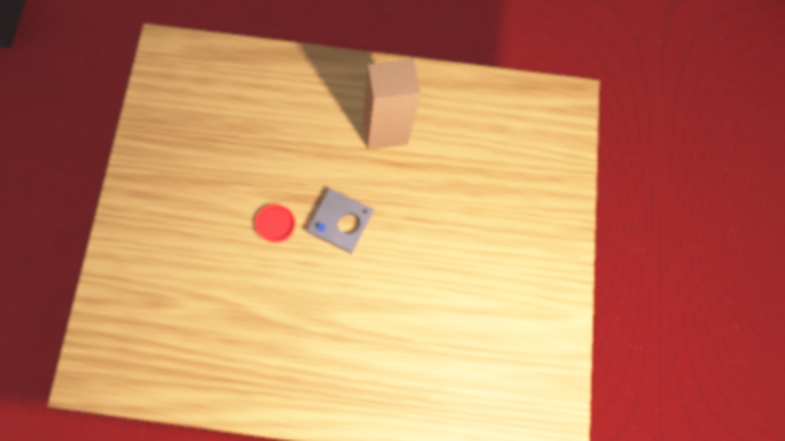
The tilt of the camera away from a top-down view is 20°.
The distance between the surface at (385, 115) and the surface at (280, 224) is 9.8 inches.
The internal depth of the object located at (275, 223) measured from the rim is 0.3 inches.
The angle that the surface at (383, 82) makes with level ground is 0°.
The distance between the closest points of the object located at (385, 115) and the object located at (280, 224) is 6.8 inches.
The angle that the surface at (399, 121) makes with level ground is 90°.
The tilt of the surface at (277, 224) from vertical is 90°.
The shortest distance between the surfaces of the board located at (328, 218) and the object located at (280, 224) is 0.8 inches.
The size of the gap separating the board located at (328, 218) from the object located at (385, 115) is 3.8 inches.
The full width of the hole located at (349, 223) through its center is 1.5 inches.
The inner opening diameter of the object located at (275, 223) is 2.3 inches.
